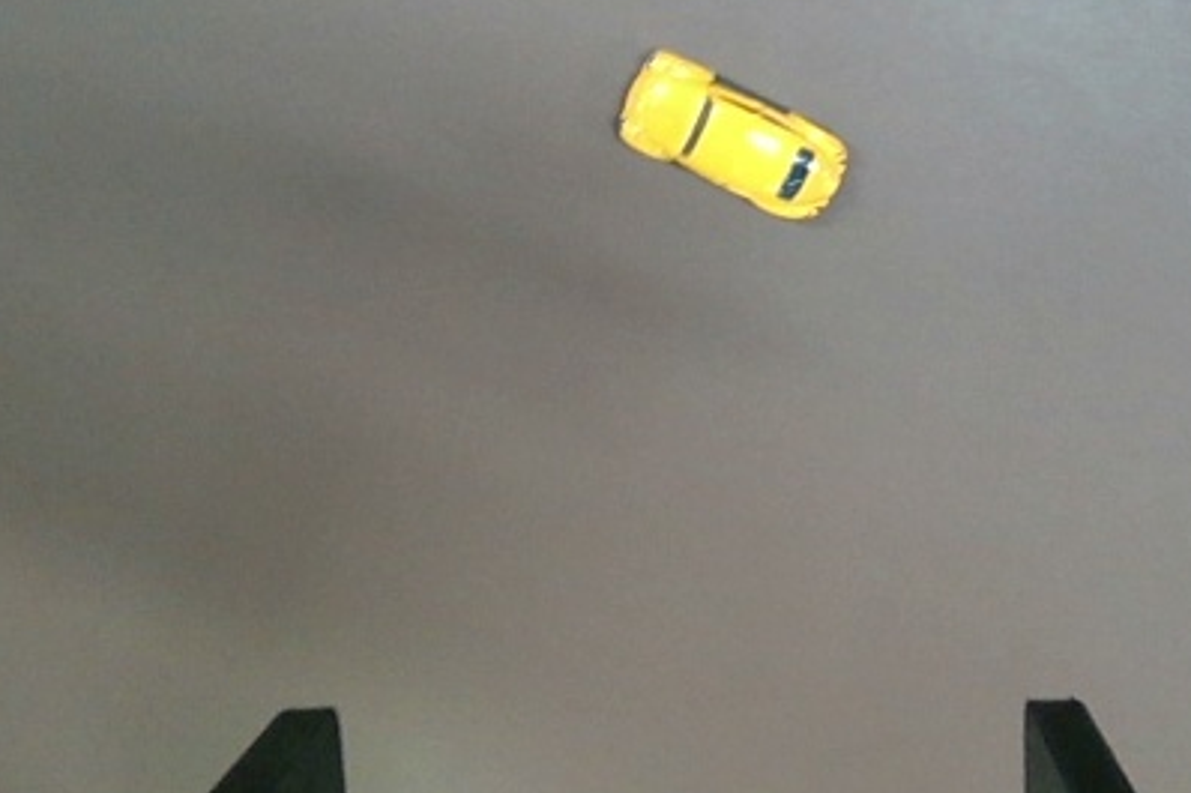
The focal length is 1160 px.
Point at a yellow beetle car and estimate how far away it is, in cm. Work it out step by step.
Position in the image: (686, 115)
Edge pixels: (629, 88), (836, 191)
Size in pixels = sqrt((836 - 629)**2 + (191 - 88)**2) = 231 px
True size ~ 10.4 cm
Depth = focal length * true size / size in pixels = 1160 * 10.4 / 231 = 52.2 cm
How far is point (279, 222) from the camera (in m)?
0.578
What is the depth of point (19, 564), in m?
0.628
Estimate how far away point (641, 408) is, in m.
0.588
